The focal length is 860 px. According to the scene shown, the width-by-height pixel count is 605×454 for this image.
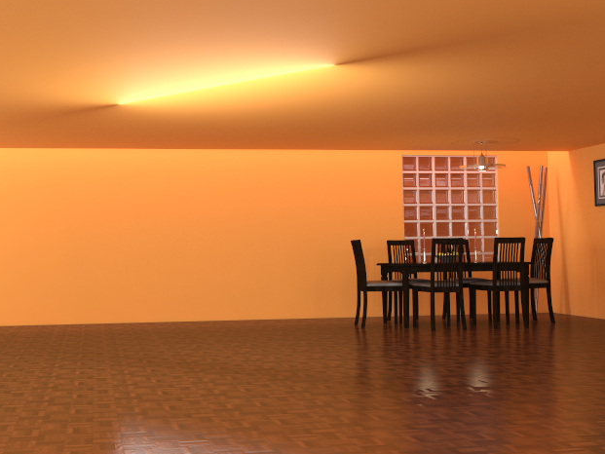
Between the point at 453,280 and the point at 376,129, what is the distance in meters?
2.03

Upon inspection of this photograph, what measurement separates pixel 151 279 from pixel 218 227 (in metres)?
0.87

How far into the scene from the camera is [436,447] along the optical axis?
3132mm

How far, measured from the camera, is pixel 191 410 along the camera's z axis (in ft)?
12.5

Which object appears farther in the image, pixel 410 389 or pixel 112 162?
pixel 112 162

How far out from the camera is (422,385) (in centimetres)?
456

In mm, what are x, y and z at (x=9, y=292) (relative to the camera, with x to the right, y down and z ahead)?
(-2896, 652, 8340)

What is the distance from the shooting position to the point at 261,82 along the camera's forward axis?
16.9ft

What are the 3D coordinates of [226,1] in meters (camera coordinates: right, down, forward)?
(-0.31, -0.91, 3.46)

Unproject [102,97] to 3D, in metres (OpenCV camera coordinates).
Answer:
(-1.30, -0.84, 5.51)

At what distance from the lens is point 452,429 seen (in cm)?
345

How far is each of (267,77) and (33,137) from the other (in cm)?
313

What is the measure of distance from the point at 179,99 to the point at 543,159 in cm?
533

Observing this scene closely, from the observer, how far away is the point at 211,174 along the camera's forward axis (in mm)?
8865

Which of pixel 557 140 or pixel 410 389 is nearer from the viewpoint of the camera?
pixel 410 389

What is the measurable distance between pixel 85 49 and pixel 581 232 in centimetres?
638

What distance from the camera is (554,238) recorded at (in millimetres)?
9632

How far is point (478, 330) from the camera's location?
24.9ft

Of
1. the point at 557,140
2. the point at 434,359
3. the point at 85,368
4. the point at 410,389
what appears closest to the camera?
the point at 410,389

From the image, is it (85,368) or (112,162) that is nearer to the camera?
(85,368)

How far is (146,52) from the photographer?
14.1ft

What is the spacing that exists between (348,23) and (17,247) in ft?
18.1

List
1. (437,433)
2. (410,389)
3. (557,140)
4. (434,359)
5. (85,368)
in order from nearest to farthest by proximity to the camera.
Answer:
(437,433) < (410,389) < (85,368) < (434,359) < (557,140)
